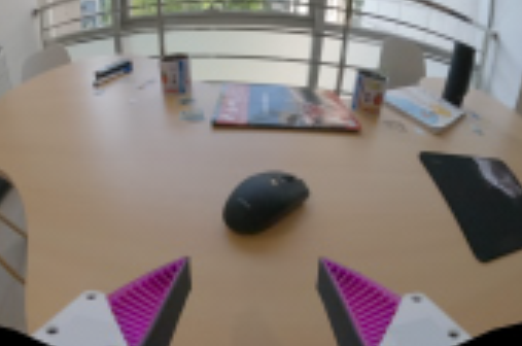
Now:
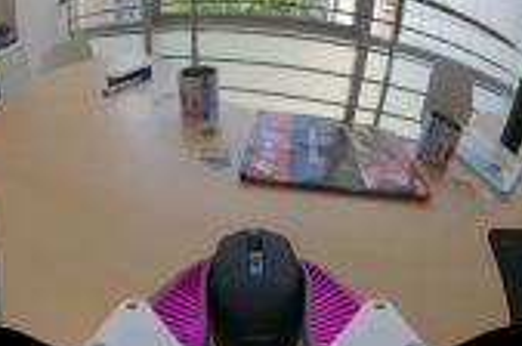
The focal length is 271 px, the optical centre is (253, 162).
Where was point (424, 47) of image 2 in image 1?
[380, 30]
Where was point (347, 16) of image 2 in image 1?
[303, 7]
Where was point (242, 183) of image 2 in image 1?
[214, 129]
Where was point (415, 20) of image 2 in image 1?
[367, 4]
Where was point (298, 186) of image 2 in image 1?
[254, 127]
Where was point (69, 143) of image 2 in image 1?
[73, 121]
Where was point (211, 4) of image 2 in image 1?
[174, 5]
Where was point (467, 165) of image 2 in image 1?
[400, 110]
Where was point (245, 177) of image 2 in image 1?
[215, 124]
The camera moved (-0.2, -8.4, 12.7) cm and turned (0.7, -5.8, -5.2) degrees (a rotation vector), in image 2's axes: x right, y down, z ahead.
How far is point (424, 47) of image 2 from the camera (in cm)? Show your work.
Match in image 1: (380, 30)
Lens distortion: too large to triangulate
Depth by eye ≈ 139.1 cm
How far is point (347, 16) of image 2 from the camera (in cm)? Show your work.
Match in image 1: (303, 7)
Lens distortion: too large to triangulate
Depth by eye ≈ 145.4 cm
